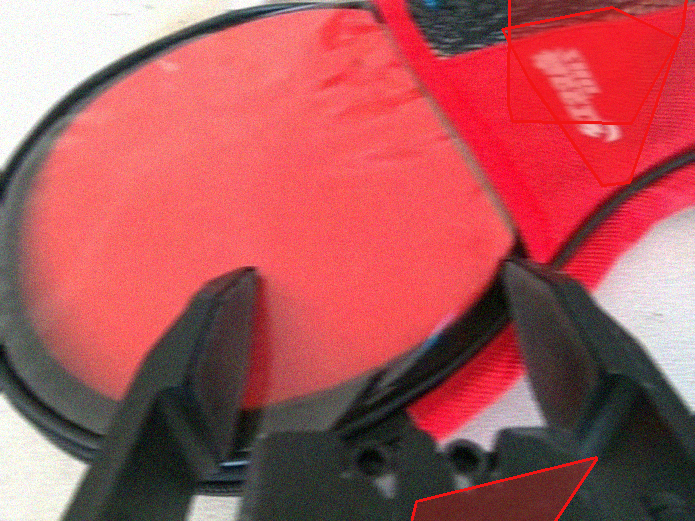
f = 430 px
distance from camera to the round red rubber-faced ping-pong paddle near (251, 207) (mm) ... 149
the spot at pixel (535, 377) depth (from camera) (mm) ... 102
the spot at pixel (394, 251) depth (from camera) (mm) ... 134
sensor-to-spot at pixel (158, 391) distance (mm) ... 77
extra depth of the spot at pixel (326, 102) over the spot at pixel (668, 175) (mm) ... 35
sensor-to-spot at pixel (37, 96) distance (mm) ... 211
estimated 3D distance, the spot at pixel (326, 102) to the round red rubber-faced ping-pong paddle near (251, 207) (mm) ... 56
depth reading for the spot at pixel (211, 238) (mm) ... 145
